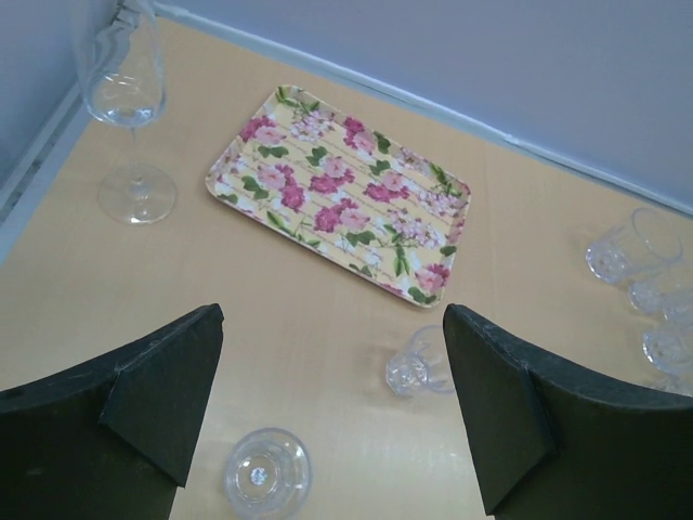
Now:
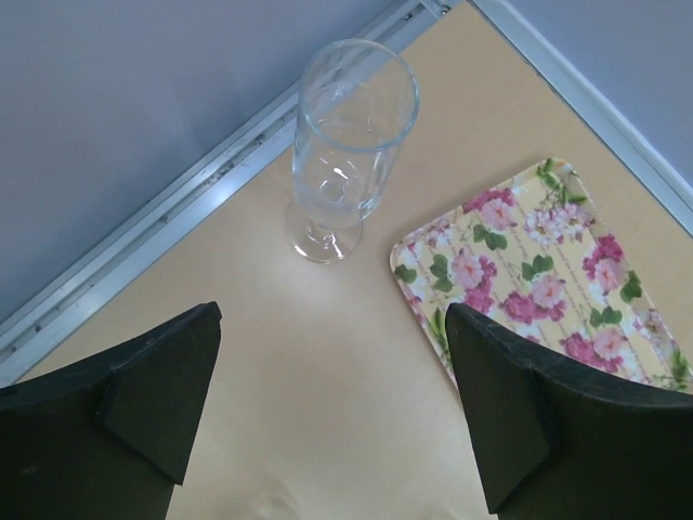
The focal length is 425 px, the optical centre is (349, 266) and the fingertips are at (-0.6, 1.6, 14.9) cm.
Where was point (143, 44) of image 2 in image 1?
out of view
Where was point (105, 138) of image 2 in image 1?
out of view
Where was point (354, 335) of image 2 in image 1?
[216, 259]
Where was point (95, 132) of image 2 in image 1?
out of view
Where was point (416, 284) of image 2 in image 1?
[240, 202]
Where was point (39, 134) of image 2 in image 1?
out of view
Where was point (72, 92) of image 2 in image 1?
out of view
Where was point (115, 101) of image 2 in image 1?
out of view
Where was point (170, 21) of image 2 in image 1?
out of view
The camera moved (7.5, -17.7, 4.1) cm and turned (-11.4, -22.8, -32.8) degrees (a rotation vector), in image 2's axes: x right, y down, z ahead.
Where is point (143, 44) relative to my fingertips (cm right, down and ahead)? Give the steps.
Same point in image 1: out of view, so can't triangulate
Depth by eye ≈ 26.9 cm
Right of the camera ≈ -13.2 cm
Down from the camera ≈ -14.2 cm
From the fingertips = (right, down, depth) − fingertips = (-13.2, -14.2, 26.9) − (-0.6, 1.6, 14.9) = (-12.6, -15.8, 12.0) cm
Between the fingers? no
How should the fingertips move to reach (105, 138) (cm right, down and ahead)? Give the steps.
Same point in image 1: out of view, so can't triangulate
Depth by eye ≈ 31.2 cm
Right of the camera ≈ -18.1 cm
Down from the camera ≈ -9.5 cm
From the fingertips = (right, down, depth) − fingertips = (-18.1, -9.5, 31.2) − (-0.6, 1.6, 14.9) = (-17.5, -11.1, 16.3) cm
Between the fingers? no
